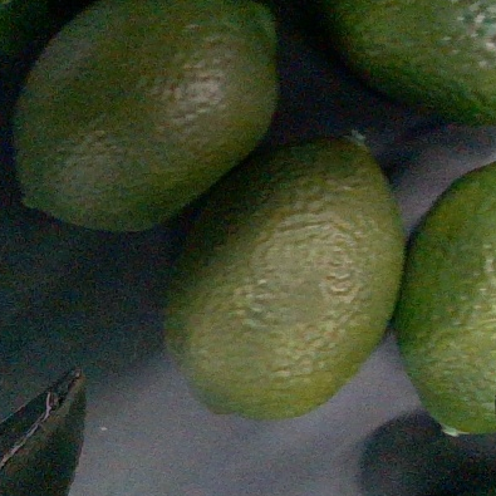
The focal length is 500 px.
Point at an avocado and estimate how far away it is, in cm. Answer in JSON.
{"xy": [286, 278], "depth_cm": 13.3}
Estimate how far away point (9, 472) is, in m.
0.073
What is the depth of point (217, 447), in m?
0.186
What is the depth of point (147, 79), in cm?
12.6
